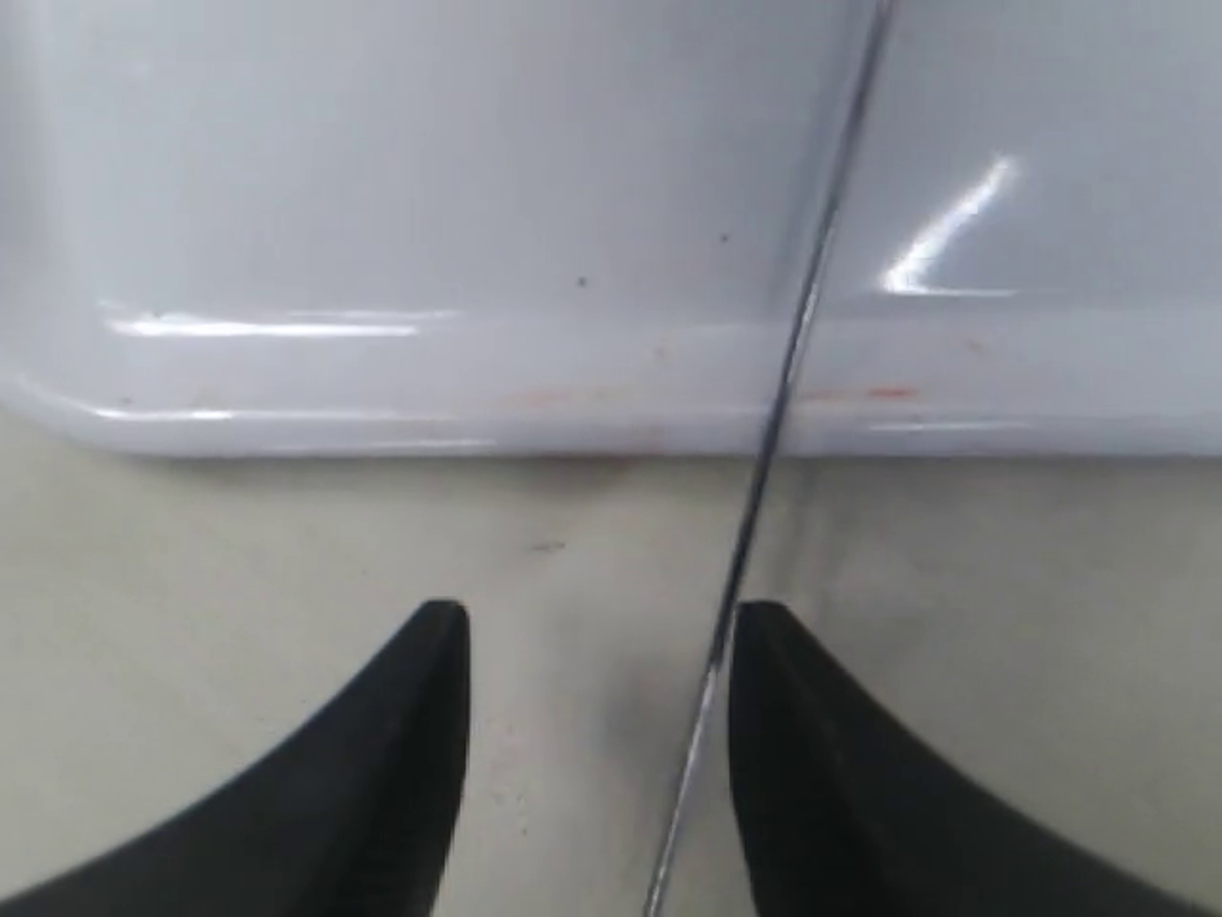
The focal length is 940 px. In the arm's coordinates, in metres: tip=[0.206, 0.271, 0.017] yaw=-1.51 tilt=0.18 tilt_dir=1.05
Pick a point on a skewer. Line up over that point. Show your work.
Skewer: at (762, 459)
Going straight down, the gripper lands at: (627, 584)
Error right in the picture ~ 0.019 m
Error up in the picture ~ 0.021 m
Picture right, in the arm's axes = (cos(yaw), sin(yaw)) = (cos(-1.51), sin(-1.51)) = (0.061, -0.998)
Picture up, in the arm's axes = (-sin(yaw), cos(yaw)) = (0.998, 0.061)
Move = error right * picture right + error up * picture up = 0.019 * (0.061, -0.998) + 0.021 * (0.998, 0.061) = (0.022, -0.018) m
New position = tip + move = (0.206, 0.271) + (0.022, -0.018) = (0.228, 0.253) m
Length of the move = sqrt(0.022**2 + (-0.018)**2) = 0.028 m
Lined up before the move (within 0.02 m)? 0.028 >= 0.02, so no
